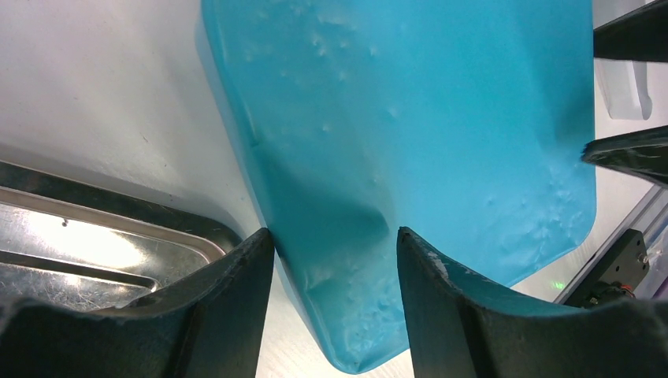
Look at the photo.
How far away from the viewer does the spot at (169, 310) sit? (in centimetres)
6.2
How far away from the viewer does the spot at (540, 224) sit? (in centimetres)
19.4
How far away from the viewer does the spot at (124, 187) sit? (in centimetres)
15.7
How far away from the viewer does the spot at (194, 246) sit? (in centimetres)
17.6
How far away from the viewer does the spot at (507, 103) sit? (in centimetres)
16.5
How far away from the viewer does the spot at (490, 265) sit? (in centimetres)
18.4
